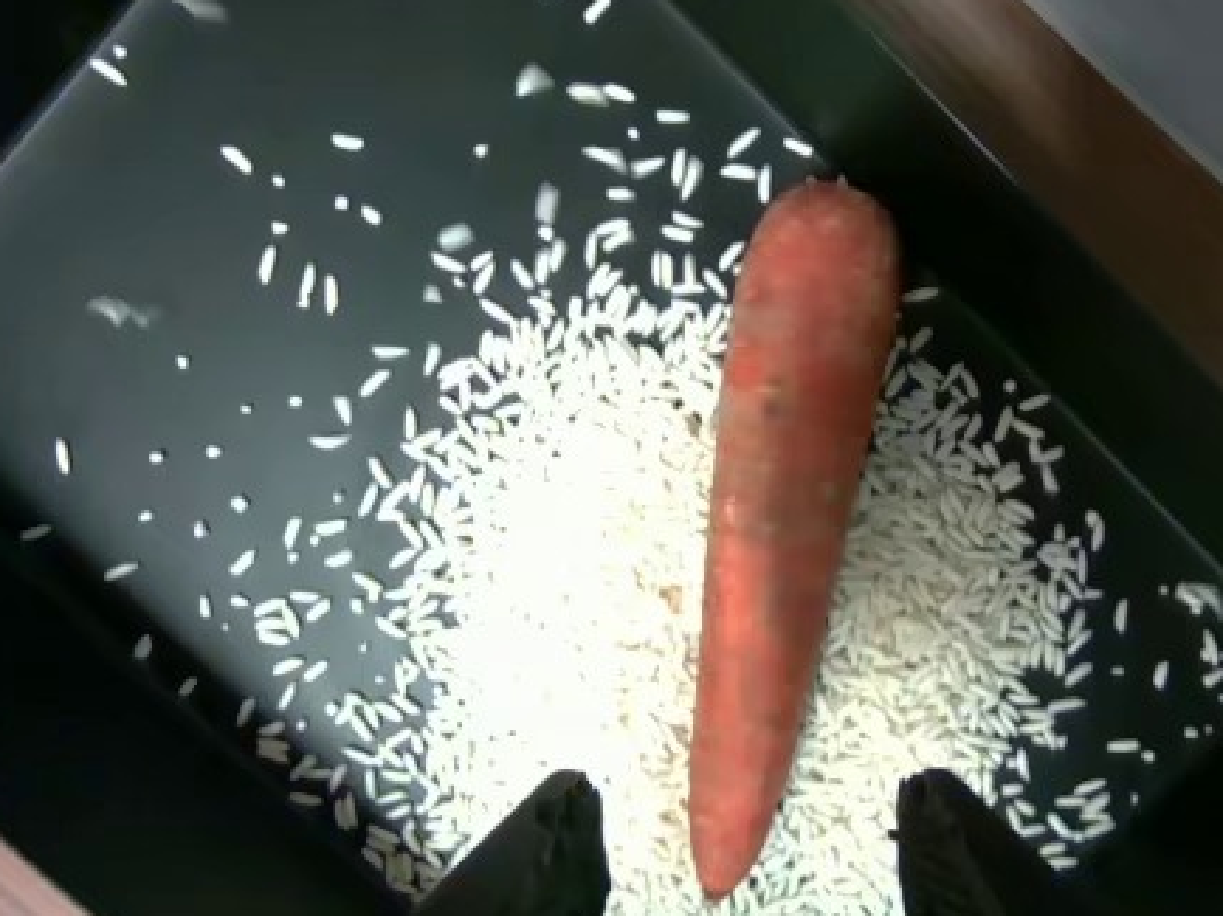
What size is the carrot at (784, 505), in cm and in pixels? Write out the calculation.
Real span ~ 13.3 cm
Opposite edges: (725, 891), (834, 183)
Span in pixels = sqrt((834 - 725)**2 + (891 - 183)**2) = 716 px
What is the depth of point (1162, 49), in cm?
16.8
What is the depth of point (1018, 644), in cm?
17.9
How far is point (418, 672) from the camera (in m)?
0.18
